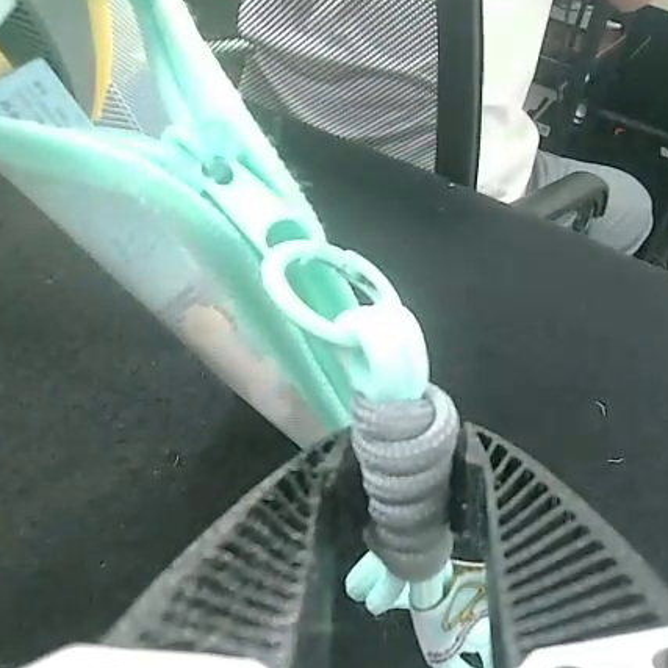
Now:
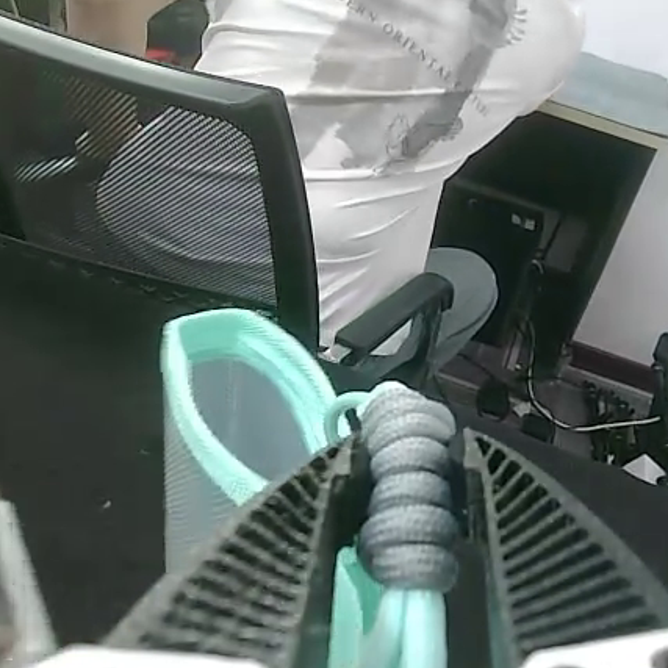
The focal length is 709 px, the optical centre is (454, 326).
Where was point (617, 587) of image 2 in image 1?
on the gripper
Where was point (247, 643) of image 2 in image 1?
on the gripper
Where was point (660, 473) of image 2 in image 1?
out of view
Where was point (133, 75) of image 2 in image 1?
out of view
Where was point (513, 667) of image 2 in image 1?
on the gripper
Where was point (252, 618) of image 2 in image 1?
on the gripper
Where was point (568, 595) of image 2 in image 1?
on the gripper
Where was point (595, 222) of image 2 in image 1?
out of view
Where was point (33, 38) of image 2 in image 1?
out of view
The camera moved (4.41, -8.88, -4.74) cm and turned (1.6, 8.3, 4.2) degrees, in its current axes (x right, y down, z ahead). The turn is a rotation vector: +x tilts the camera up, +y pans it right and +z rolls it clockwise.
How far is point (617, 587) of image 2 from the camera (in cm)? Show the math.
In image 1: it moves with the camera, so can't triangulate
Depth by eye ≈ 9.0 cm
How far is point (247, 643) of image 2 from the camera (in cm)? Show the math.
In image 1: it moves with the camera, so can't triangulate
Depth by eye ≈ 8.3 cm
